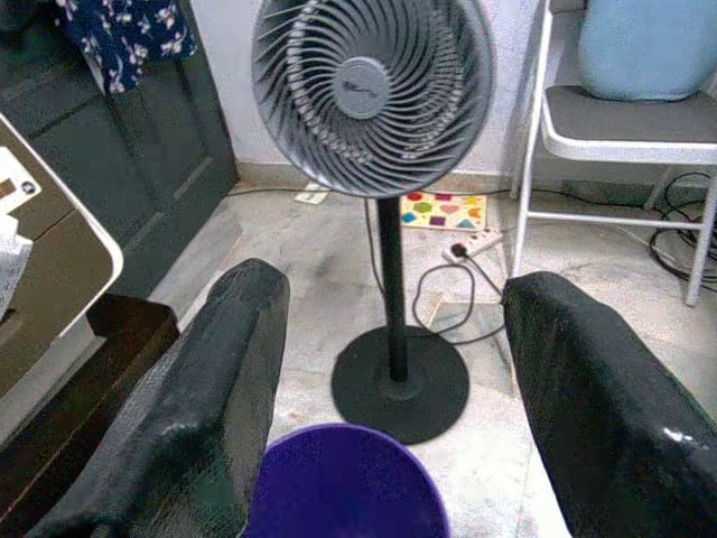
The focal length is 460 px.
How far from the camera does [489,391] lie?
938mm

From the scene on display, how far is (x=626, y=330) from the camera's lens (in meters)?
0.07

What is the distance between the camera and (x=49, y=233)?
1.519ft

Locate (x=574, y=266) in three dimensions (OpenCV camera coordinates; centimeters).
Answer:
(56.6, 0.0, 117.8)

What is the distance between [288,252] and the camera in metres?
1.33

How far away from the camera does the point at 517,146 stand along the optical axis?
4.392 ft

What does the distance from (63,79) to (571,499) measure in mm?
1183

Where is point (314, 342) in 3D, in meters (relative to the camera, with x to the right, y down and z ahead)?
(-0.097, 0.180, 1.081)

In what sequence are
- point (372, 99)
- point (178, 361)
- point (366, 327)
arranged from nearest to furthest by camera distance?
point (178, 361)
point (372, 99)
point (366, 327)

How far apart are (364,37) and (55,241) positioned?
373 millimetres

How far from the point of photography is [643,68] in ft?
3.18

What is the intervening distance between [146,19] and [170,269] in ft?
2.13

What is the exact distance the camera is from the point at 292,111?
51.0 centimetres

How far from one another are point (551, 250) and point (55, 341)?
114.2cm

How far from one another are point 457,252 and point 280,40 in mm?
846

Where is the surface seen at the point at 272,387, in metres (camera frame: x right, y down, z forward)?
(-0.016, 0.023, 0.087)

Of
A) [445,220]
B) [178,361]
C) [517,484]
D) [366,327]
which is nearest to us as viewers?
[178,361]

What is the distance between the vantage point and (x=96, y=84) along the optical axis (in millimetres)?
1047

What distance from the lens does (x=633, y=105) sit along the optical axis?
984mm

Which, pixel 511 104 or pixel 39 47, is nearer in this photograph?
pixel 39 47

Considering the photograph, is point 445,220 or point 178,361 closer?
point 178,361

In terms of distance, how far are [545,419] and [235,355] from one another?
0.06 metres

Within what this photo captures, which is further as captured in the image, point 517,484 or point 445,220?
point 445,220
